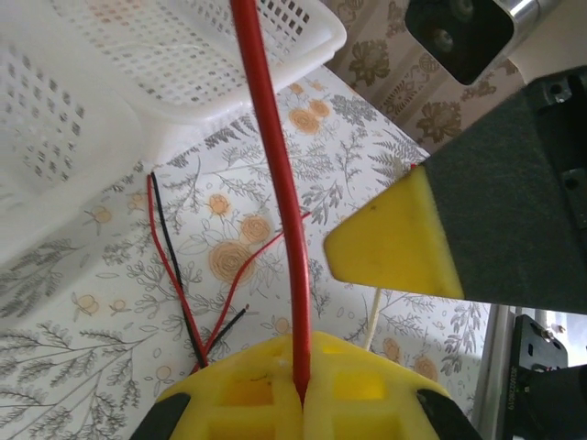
Of pixel (215,147) and pixel (209,324), the shallower in depth is pixel (209,324).
The z-distance from the camera to pixel (406,52) is 20.2 in.
The camera's distance to pixel (220,389) comes out to 2.6 in.
In this photo, of pixel (182,377) and pixel (537,368), the one closer to the camera is pixel (182,377).
The depth at pixel (498,341) is 15.1 in.
The segment joining pixel (182,377) and pixel (406,52) has a length of 19.7 in.
